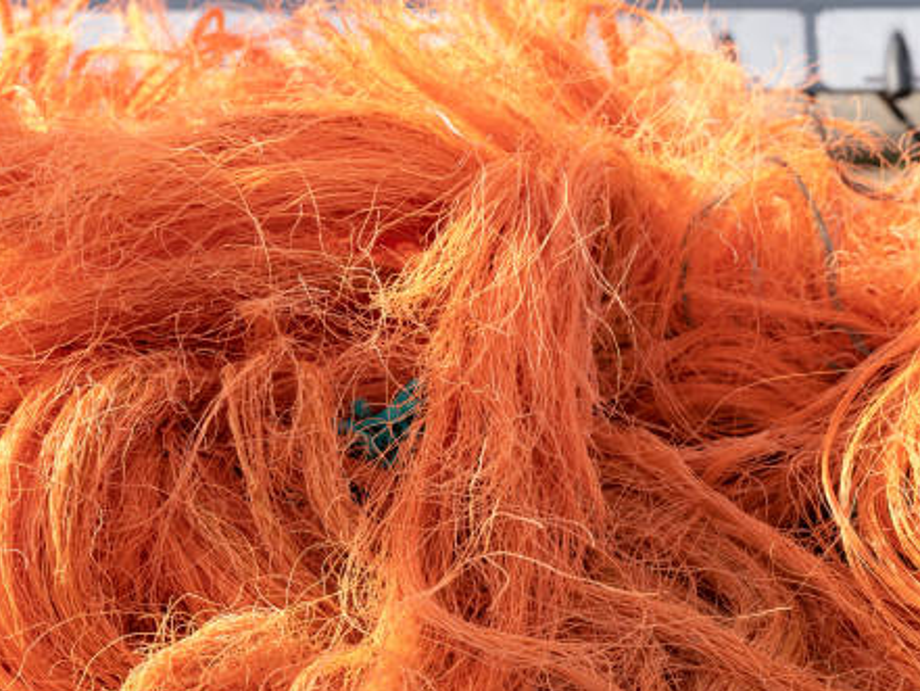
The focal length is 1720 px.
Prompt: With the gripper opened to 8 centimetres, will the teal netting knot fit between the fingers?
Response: Yes

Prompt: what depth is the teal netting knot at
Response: 119.4 centimetres

